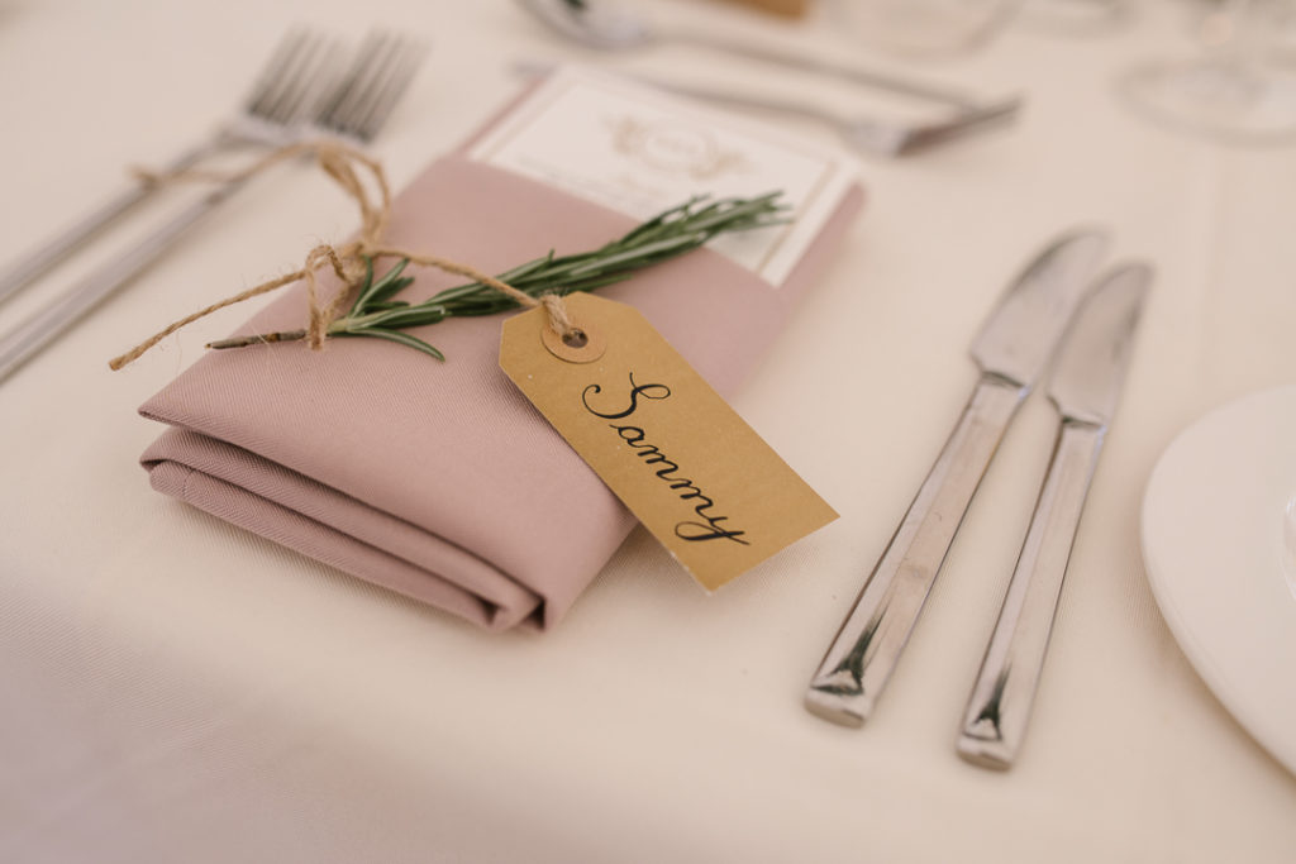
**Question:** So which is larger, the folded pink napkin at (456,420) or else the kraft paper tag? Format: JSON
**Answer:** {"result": "folded pink napkin"}

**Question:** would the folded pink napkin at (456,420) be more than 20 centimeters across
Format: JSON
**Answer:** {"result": false}

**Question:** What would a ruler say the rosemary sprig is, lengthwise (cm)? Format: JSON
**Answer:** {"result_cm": 17.3}

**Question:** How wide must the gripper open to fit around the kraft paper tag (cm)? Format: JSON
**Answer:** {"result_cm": 3.8}

